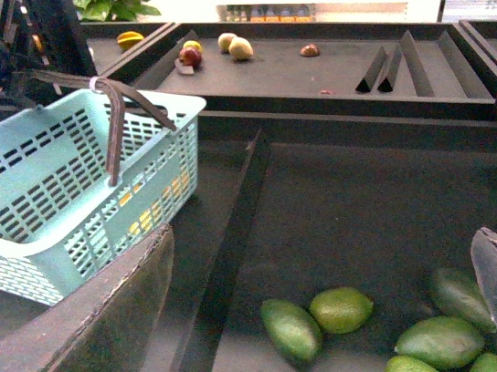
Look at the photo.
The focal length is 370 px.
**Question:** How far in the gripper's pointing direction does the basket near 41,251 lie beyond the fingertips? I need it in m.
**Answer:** 0.201 metres

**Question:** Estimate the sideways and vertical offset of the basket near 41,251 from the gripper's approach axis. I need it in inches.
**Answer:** 10.7 inches left / 8.0 inches down

